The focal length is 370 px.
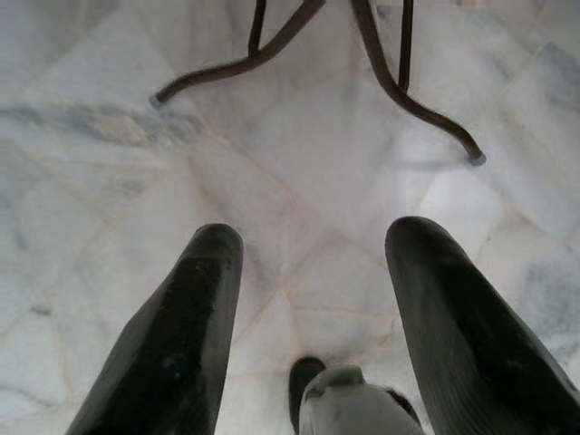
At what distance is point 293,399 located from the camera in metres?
0.577

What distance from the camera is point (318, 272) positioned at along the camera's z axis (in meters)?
0.641

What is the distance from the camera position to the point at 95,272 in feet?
2.052

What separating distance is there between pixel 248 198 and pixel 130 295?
10.14 inches

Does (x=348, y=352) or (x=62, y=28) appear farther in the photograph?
(x=62, y=28)

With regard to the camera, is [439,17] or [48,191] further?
[439,17]

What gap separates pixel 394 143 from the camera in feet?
2.303

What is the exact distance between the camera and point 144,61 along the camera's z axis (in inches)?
28.44

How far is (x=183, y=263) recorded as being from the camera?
0.081 meters

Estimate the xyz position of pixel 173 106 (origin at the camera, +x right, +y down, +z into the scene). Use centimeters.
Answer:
(-22.2, -20.9, 69.6)

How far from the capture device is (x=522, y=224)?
68.3 cm

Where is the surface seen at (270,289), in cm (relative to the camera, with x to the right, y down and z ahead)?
(-3.5, 12.3, 63.1)

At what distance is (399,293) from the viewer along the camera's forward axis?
9.4 cm

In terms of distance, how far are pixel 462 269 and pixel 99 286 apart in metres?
0.662

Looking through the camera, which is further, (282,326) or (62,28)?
(62,28)

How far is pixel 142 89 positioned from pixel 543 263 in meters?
0.814

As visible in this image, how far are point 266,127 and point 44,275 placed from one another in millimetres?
462

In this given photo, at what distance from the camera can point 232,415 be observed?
58.7 cm

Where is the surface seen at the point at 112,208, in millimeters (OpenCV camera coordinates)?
(-313, -15, 649)

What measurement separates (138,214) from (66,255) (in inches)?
5.35

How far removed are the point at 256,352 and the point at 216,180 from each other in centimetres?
30.4
